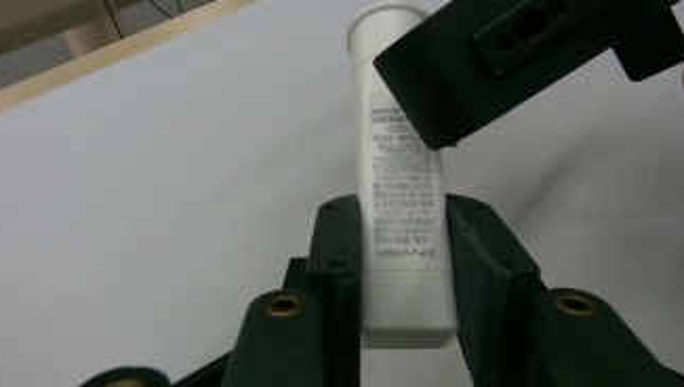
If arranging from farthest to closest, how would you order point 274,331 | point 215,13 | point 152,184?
point 215,13 > point 152,184 > point 274,331

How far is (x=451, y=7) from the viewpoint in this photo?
84mm

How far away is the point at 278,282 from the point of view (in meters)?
0.186

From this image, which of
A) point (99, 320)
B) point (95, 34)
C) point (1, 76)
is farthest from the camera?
point (1, 76)

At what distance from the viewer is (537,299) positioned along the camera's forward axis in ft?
0.221

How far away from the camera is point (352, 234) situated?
0.082 metres

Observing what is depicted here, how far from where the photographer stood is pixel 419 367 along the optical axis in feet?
0.498

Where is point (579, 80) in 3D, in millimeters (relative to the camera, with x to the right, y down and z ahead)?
(143, -68, 268)

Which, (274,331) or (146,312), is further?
(146,312)

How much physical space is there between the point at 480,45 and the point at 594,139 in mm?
176

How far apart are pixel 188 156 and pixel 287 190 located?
69 millimetres

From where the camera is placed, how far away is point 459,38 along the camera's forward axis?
0.281 ft

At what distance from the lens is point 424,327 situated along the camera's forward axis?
0.265 feet

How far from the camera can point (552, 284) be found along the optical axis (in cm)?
16.8

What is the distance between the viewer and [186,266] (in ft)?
0.653

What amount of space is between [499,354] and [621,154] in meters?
0.188

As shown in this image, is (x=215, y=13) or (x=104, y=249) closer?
(x=104, y=249)

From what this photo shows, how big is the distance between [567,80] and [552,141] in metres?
0.065

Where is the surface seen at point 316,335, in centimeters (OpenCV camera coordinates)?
(-0.3, 1.9, 6.2)

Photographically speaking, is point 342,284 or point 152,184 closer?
point 342,284

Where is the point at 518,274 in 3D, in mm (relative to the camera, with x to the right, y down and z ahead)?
(27, 12, 68)

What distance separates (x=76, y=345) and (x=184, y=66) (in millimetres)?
227
